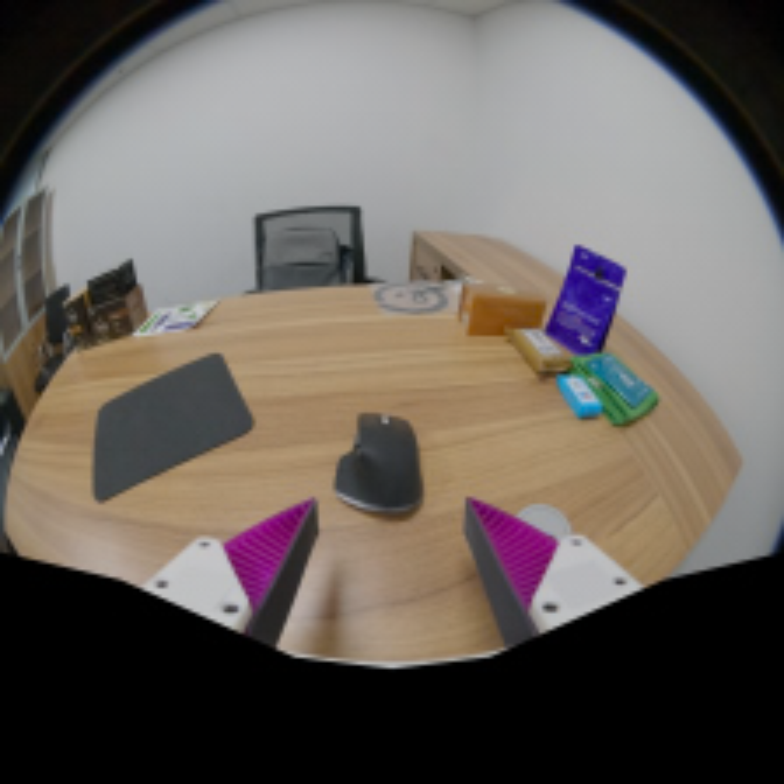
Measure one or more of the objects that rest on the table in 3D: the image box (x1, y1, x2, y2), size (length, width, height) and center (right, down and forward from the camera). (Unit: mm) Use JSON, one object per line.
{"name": "black computer mouse", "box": [336, 413, 424, 514], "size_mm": [95, 73, 47], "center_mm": [-14, 66, 278]}

